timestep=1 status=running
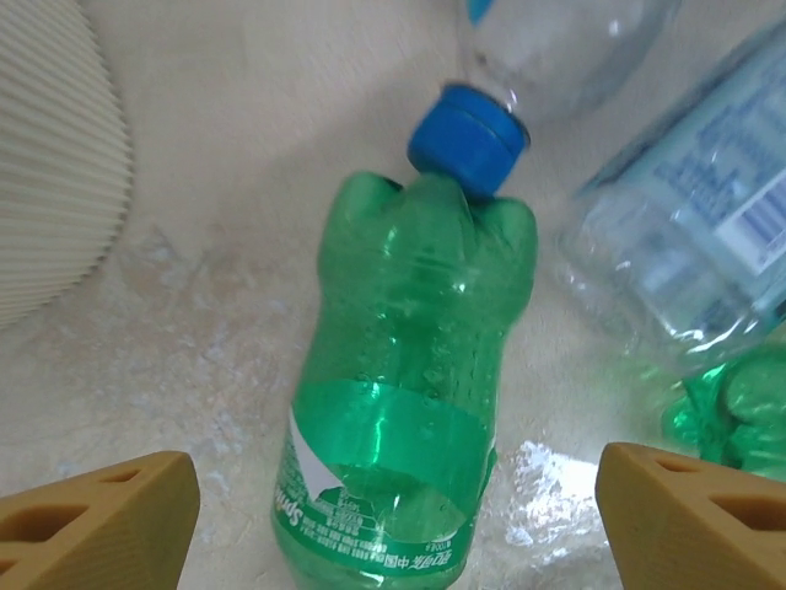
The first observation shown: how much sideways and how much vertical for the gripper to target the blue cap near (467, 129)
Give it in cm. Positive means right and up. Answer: [+2.0, +5.5]
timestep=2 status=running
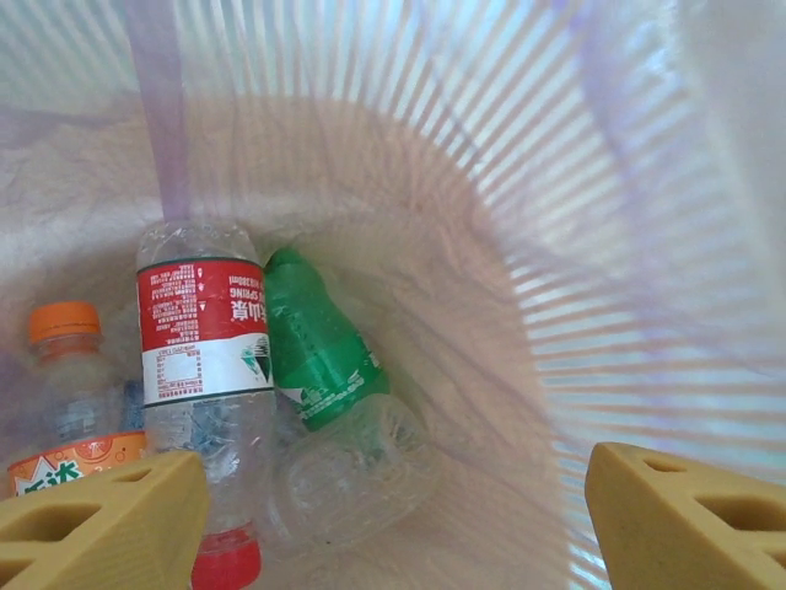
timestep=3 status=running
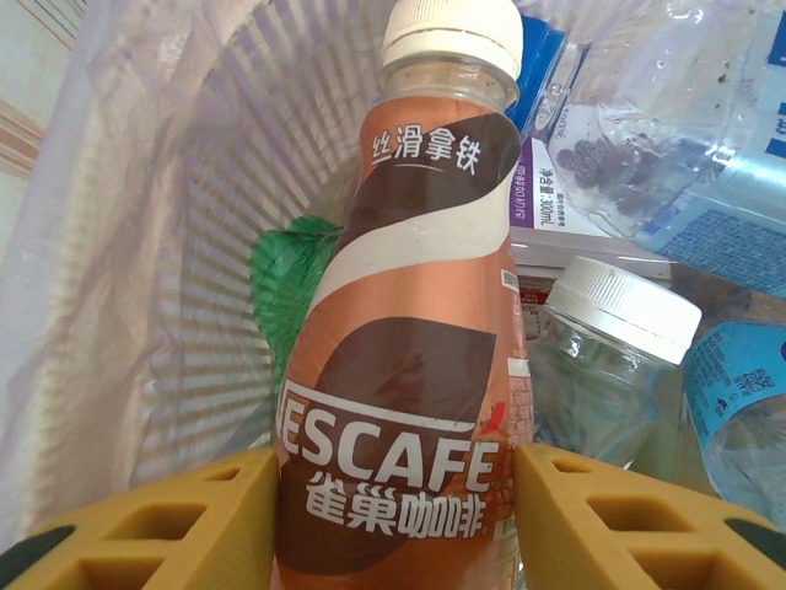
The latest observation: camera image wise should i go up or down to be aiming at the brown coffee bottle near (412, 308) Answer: up
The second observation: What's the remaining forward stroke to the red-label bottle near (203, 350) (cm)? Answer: 11.4
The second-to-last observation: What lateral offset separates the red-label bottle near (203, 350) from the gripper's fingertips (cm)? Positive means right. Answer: -8.6
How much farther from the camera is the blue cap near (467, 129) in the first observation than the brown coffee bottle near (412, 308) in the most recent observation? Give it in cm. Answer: 4.8
